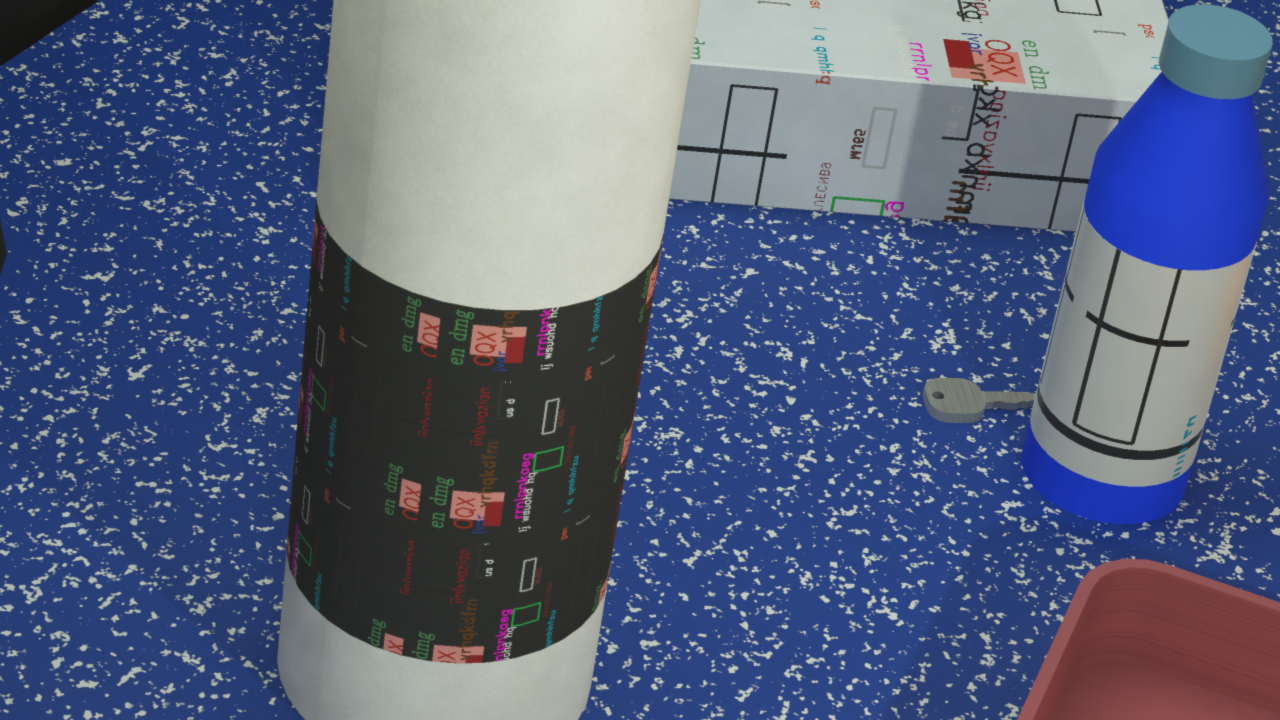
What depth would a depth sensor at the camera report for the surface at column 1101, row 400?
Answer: roughly 1013 mm
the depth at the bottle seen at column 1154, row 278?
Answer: roughly 983 mm
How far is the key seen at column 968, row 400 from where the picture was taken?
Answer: roughly 1072 mm
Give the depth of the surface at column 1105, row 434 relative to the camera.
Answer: roughly 1018 mm
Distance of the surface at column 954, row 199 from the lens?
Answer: roughly 1154 mm
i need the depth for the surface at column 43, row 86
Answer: roughly 1156 mm
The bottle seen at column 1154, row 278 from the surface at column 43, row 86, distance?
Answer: roughly 399 mm
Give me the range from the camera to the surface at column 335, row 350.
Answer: roughly 849 mm
